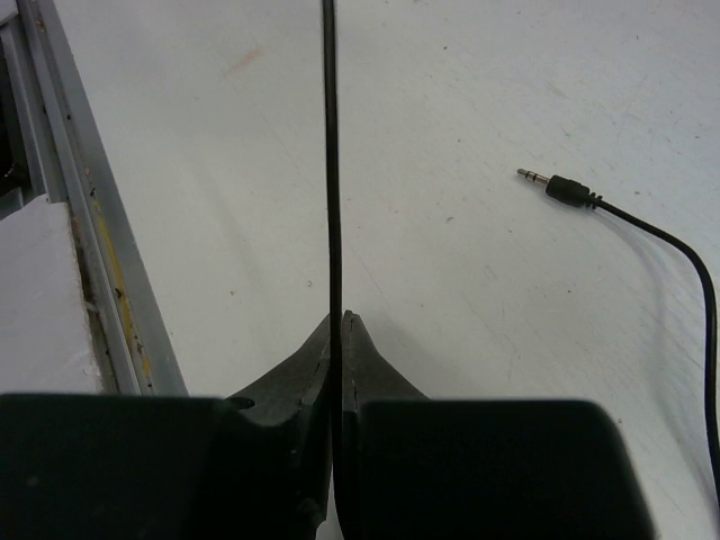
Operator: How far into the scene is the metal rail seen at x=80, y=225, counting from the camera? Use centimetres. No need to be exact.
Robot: 26 centimeters.
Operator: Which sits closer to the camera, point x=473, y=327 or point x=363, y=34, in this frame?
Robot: Point x=473, y=327.
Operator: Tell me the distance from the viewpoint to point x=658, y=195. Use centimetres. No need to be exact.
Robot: 17 centimeters.
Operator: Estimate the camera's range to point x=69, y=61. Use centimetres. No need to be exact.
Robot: 34 centimeters.
